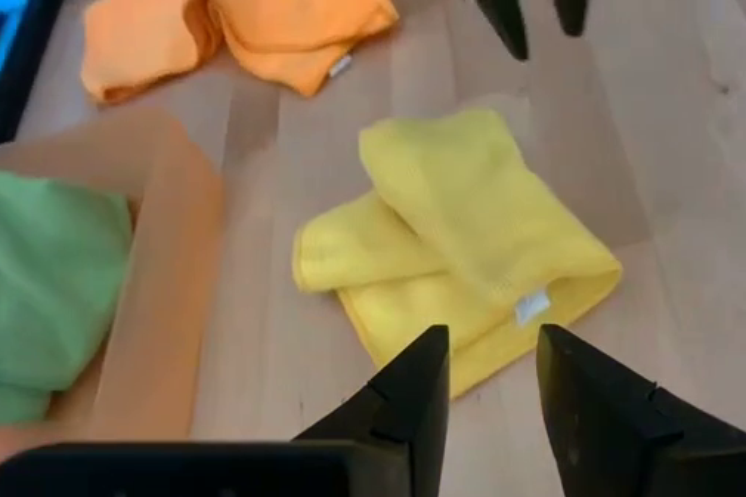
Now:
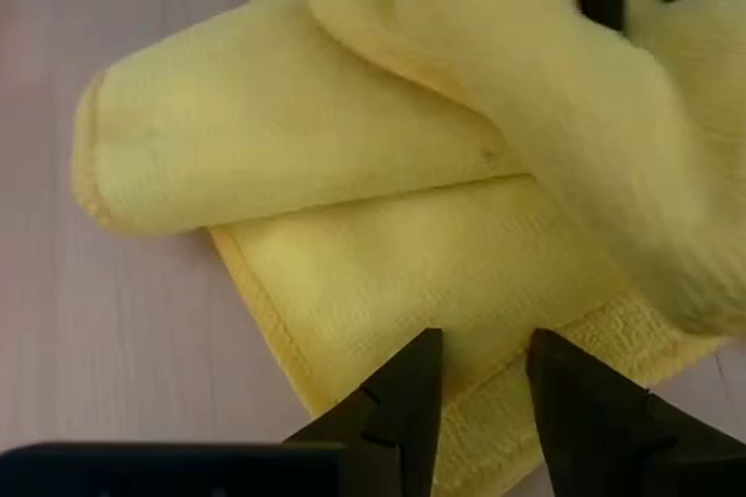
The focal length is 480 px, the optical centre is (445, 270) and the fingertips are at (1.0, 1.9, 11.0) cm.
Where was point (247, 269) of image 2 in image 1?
[353, 309]
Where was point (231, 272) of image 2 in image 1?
[346, 310]
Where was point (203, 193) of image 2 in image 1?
[342, 277]
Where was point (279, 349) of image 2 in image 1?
[368, 346]
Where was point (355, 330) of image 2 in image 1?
[398, 337]
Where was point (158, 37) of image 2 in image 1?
[324, 210]
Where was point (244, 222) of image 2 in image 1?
[354, 290]
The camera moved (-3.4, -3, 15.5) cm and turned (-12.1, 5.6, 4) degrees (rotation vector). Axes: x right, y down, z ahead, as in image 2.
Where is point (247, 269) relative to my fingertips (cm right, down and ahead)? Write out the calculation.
Same point in image 1: (353, 309)
Lens distortion: small
With the camera's turn undone = (353, 309) rotated by (12.1, -5.6, -4) degrees = (302, 215)
Shift in x = 302 - 247 = 55 px
Pixels from centre = 302 - 445 = -143 px
Depth = (focal length * move right - pixels from centre * move ahead) / shift = (480 * (-3.4) - (-143) * 15.5) / 55 = (-1632 - (-2216.5)) / 55 = 584.5 / 55 = 10.6 cm
Right of the camera = (x - centre x) * depth / focal length = (247 - 445) * 10.6 / 480 = -4.4 cm
Down from the camera = (y - centre y) * depth / focal length = (269 - 270) * 10.6 / 480 = 0.0 cm
Offset = (right, down, depth) - fingertips = (-4.4, 0.0, 10.6) - (1.0, 1.9, 11.0) = (-5.4, -1.9, -0.4) cm
Between the fingers? no
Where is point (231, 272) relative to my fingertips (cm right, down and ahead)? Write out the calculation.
Same point in image 1: (346, 310)
Lens distortion: small
With the camera's turn undone = (346, 310) rotated by (12.1, -5.6, -4) degrees = (295, 217)
Shift in x = 295 - 231 = 64 px
Pixels from centre = 295 - 445 = -150 px
Depth = (focal length * move right - pixels from centre * move ahead) / shift = (480 * (-3.4) - (-150) * 15.5) / 64 = (-1632 - (-2325)) / 64 = 693 / 64 = 10.8 cm
Right of the camera = (x - centre x) * depth / focal length = (231 - 445) * 10.8 / 480 = -4.8 cm
Down from the camera = (y - centre y) * depth / focal length = (272 - 270) * 10.8 / 480 = 0.0 cm
Offset = (right, down, depth) - fingertips = (-4.8, 0.0, 10.8) - (1.0, 1.9, 11.0) = (-5.8, -1.9, -0.2) cm
Between the fingers? no
